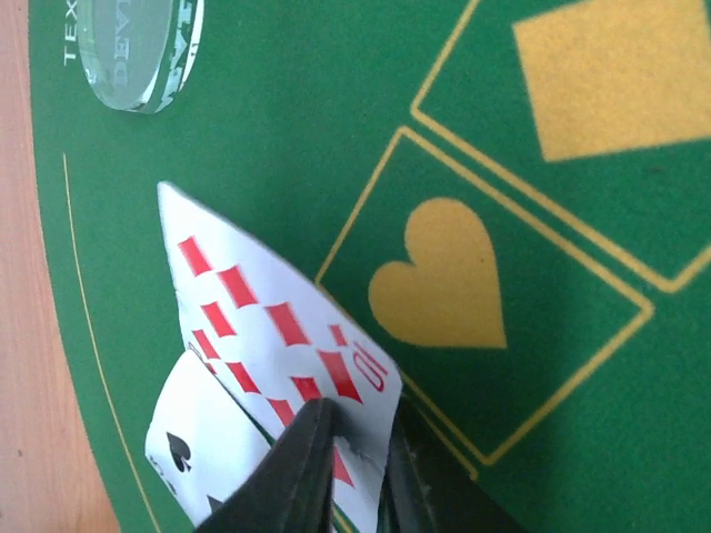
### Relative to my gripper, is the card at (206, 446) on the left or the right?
left

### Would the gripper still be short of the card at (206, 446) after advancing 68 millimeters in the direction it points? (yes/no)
No.

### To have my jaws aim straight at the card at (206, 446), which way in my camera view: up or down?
down

